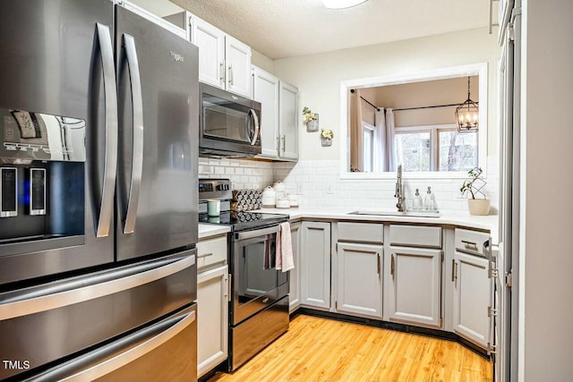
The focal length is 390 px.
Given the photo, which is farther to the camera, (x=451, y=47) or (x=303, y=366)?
(x=451, y=47)

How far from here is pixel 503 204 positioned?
4.55 ft

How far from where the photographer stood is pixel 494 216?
3045 mm

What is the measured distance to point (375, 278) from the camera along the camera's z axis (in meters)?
3.00

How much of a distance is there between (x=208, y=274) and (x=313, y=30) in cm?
232

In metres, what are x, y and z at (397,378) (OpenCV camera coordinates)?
(0.64, 1.09, 2.24)

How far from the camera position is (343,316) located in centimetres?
319

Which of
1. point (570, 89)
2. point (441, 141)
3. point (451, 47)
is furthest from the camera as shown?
point (441, 141)

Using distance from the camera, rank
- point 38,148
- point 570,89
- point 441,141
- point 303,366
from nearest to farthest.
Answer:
point 570,89 < point 38,148 < point 303,366 < point 441,141

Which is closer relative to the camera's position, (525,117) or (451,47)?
(525,117)

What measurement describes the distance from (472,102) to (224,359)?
4.24 m

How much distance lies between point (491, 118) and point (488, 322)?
170 centimetres

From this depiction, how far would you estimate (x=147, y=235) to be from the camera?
4.87ft

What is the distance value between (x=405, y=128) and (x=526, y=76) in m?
4.96

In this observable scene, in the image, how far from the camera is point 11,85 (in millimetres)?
1032

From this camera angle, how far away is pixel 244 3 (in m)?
2.80

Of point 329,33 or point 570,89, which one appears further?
point 329,33

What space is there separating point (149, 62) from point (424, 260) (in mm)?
2290

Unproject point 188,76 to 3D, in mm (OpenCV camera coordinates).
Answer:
(-431, -503, 1696)

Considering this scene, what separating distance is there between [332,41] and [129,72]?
2612 mm

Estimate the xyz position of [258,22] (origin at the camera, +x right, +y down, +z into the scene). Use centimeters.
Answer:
(-23, -137, 315)

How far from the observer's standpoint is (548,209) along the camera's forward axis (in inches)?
28.5

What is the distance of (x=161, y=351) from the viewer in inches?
61.3
